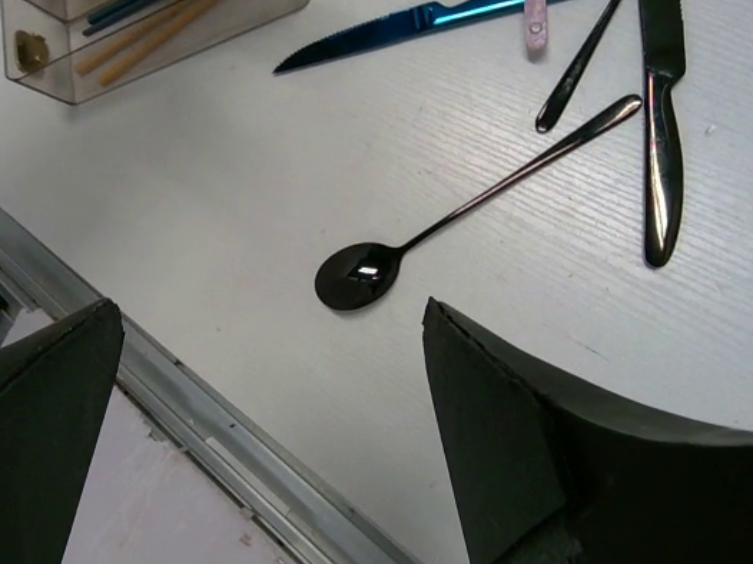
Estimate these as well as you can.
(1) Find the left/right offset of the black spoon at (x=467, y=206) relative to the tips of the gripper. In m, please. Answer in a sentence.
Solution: The TCP must translate sideways to align with the black spoon at (x=467, y=206), by 0.107 m to the right.
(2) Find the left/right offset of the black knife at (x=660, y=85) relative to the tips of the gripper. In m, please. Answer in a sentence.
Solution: The TCP must translate sideways to align with the black knife at (x=660, y=85), by 0.200 m to the right.
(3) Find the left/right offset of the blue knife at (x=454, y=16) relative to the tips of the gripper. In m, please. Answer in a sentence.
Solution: The TCP must translate sideways to align with the blue knife at (x=454, y=16), by 0.103 m to the right.
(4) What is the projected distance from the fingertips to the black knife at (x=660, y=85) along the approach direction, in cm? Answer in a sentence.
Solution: The approach depth from the fingertips to the black knife at (x=660, y=85) is about 17.5 cm.
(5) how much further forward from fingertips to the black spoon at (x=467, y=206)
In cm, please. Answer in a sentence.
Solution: In the gripper's forward direction, the gap from the tips to the black spoon at (x=467, y=206) measures 14.8 cm.
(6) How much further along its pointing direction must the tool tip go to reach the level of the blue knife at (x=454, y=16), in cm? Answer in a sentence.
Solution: The forward offset of the blue knife at (x=454, y=16) from the gripper's fingertips along the gripper's pointing direction is 25.0 cm.
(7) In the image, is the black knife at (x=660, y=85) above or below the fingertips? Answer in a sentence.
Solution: In the image, the black knife at (x=660, y=85) is above the fingertips.
